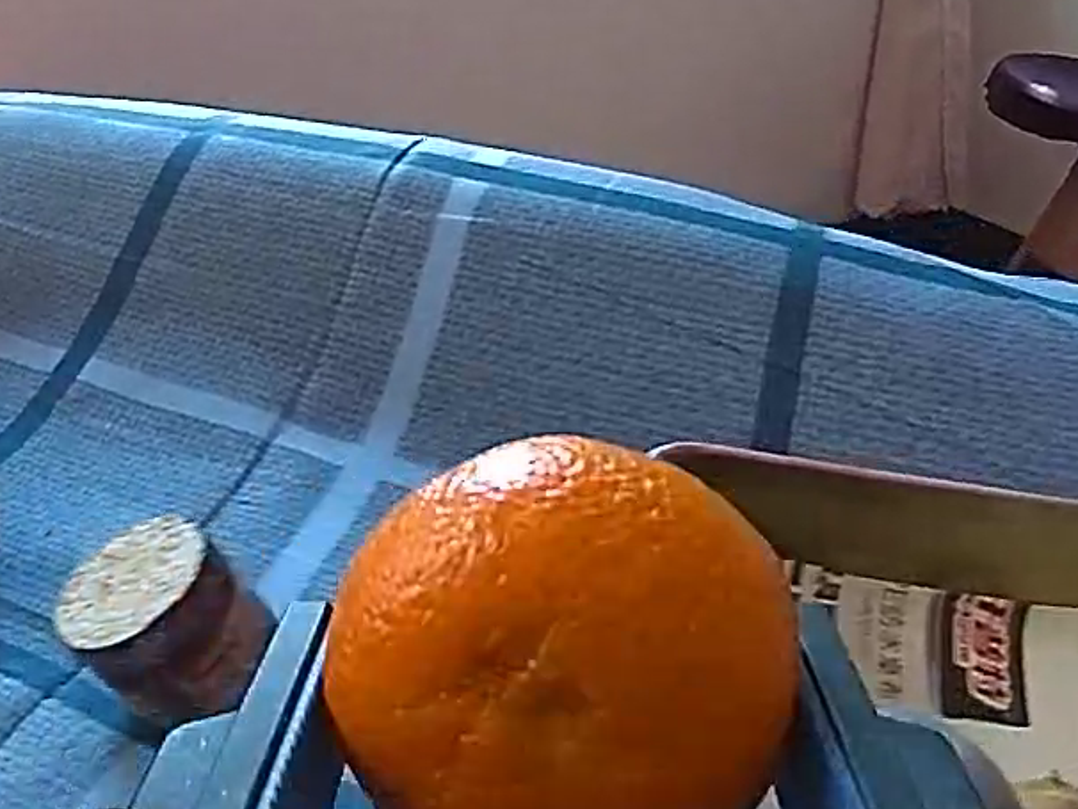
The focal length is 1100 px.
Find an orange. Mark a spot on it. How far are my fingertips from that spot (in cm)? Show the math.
Where the fingertips would meet: at (556, 649), depth ≈ 12.9 cm
Orange: at (559, 644), depth ≈ 9.1 cm
Ahead = object depth - fingertip depth = 9.1 - 12.9 = -3.8 cm
Right of the fingertips ≈ 0.0 cm
Down from the fingertips ≈ -1.1 cm
Straight-line distance = √(ahead² + right² + down²) = √((-3.8)² + 0.0² + (-1.1)²) = 4.0 cm
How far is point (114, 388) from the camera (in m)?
0.313
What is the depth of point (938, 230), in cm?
235.2
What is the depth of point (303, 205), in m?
0.343
